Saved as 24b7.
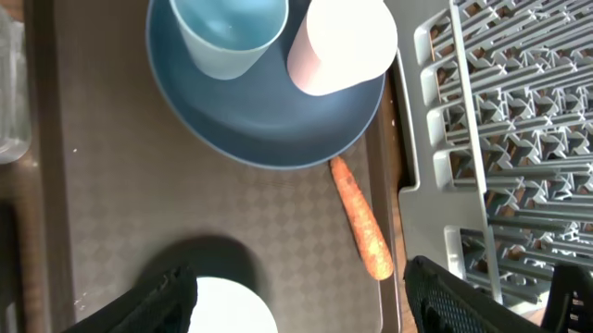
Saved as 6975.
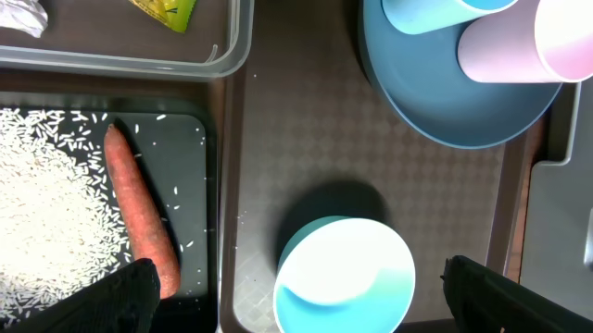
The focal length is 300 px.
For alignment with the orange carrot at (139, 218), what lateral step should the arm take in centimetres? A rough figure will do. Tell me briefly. 11 cm to the left or so.
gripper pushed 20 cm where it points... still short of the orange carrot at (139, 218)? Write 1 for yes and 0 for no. 0
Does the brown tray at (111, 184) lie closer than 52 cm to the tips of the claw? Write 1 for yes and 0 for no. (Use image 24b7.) 1
